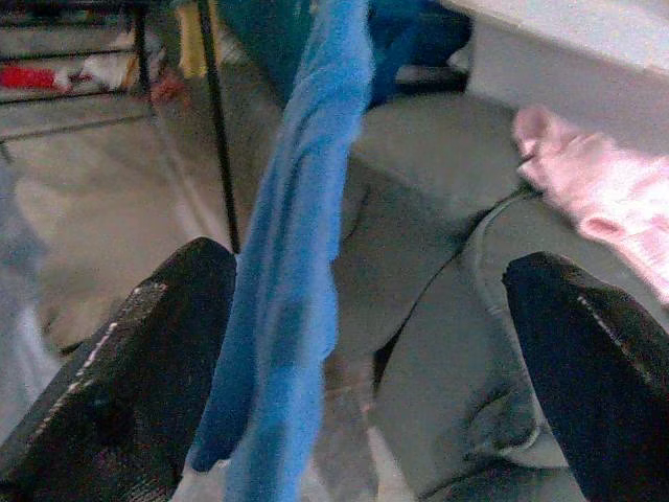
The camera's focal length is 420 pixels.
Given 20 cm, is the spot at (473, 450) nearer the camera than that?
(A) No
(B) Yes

A

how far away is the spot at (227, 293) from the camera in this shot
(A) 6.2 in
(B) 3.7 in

B

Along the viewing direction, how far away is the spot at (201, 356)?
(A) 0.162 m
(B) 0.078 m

B

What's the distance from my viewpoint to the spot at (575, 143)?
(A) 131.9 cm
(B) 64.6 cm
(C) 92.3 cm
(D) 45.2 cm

D

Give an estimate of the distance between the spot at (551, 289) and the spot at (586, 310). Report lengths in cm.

1.1 cm

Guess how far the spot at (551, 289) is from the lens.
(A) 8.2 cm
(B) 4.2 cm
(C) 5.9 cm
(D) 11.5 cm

A

